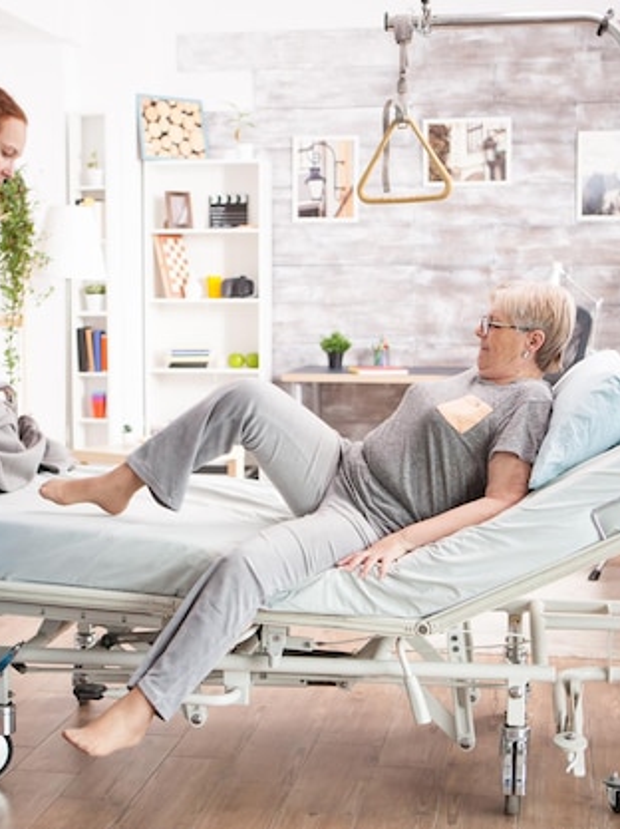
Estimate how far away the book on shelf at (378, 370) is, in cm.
676.2
